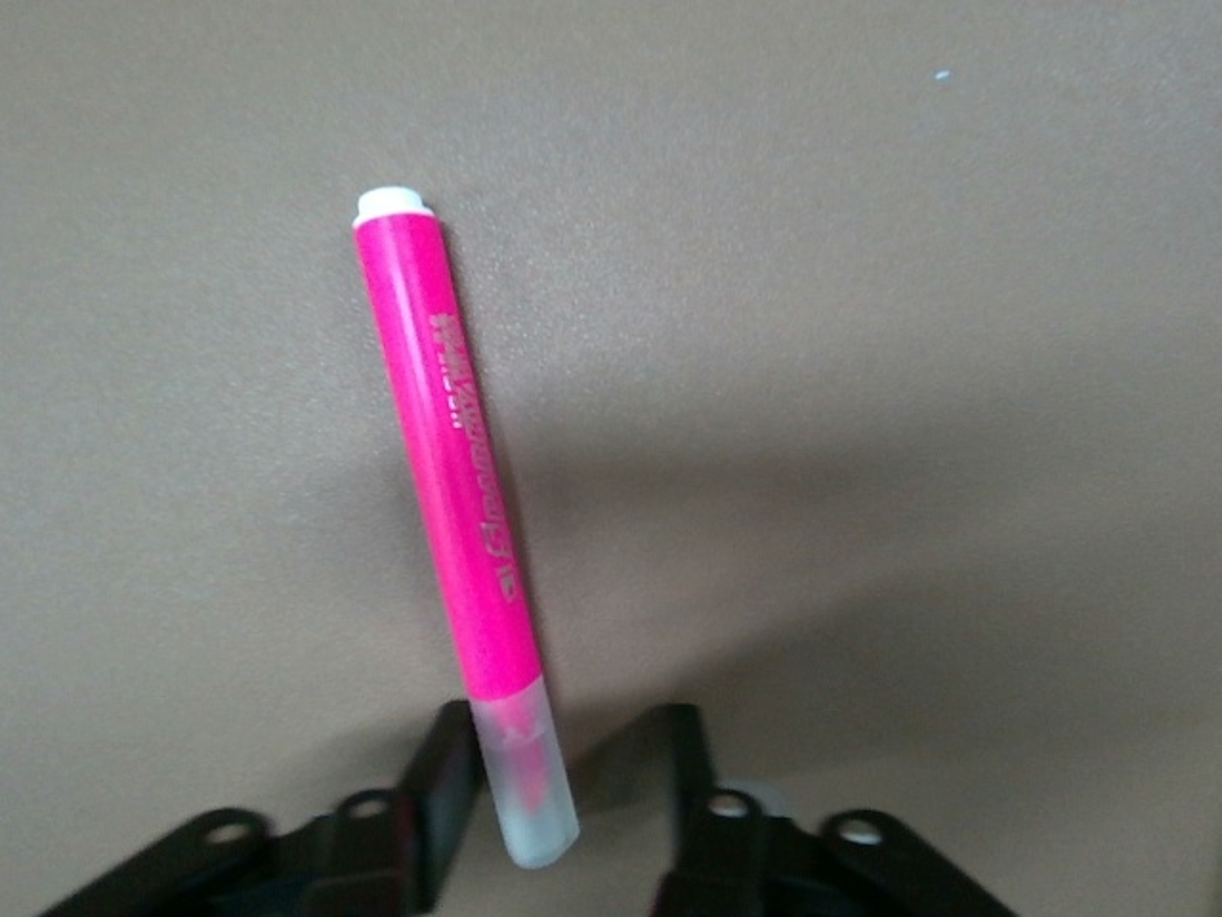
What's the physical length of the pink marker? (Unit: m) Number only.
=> 0.129
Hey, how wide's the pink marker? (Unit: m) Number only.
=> 0.014
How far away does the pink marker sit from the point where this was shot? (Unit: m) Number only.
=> 0.127
